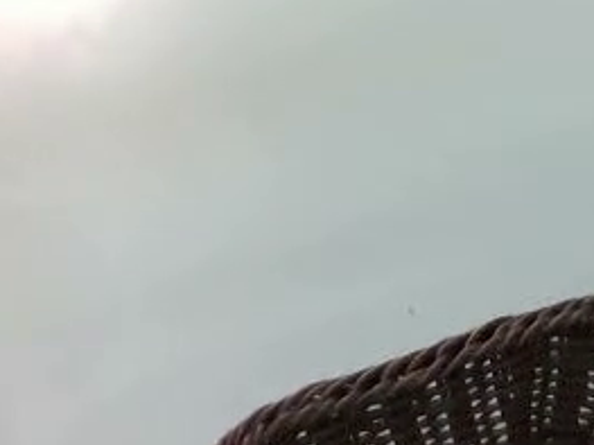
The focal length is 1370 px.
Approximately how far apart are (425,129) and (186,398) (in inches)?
7.85

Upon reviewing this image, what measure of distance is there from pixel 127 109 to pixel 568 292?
251 millimetres

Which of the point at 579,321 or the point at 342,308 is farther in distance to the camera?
the point at 342,308

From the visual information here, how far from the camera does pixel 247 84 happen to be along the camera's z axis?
0.732m

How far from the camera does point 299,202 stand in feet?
2.184

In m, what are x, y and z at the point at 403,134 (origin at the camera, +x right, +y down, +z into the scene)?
(0.054, -0.045, 0.698)

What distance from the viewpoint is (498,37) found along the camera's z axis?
0.752 m

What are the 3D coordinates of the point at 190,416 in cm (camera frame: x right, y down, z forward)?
(-4.3, 8.0, 57.8)

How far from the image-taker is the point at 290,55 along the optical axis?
0.749 meters

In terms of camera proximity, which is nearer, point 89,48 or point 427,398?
point 427,398

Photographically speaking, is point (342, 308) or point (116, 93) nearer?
point (342, 308)

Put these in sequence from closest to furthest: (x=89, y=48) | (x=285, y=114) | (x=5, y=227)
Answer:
(x=5, y=227) < (x=285, y=114) < (x=89, y=48)

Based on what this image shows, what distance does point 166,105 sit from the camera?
2.372ft

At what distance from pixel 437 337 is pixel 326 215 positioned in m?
0.093

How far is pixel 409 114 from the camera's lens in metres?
0.709

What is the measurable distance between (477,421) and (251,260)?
0.515 feet

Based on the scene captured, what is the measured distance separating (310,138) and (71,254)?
132mm

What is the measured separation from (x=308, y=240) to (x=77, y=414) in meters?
0.134

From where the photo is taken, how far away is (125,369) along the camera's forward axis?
59.8cm

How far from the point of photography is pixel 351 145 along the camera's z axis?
0.693 metres

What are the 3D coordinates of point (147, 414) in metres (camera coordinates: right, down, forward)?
(-0.061, 0.079, 0.580)

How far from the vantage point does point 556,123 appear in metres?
0.697

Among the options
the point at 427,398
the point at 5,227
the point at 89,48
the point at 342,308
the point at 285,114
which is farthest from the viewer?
the point at 89,48
